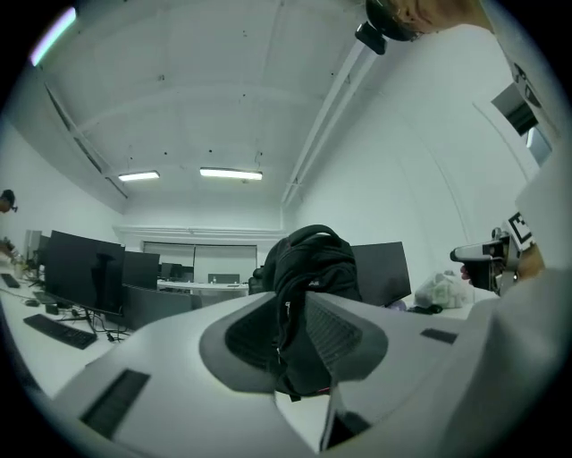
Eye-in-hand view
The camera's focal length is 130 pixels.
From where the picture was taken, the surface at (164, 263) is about 2.69 m away.
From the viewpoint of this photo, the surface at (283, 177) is 3.13 m away.
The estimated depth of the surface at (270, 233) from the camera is 3.20 m.
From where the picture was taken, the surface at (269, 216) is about 3.58 m away.
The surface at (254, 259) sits 3.44 m from the camera.
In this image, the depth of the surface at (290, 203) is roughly 3.61 m.
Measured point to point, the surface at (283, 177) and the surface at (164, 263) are 3.75 m apart.
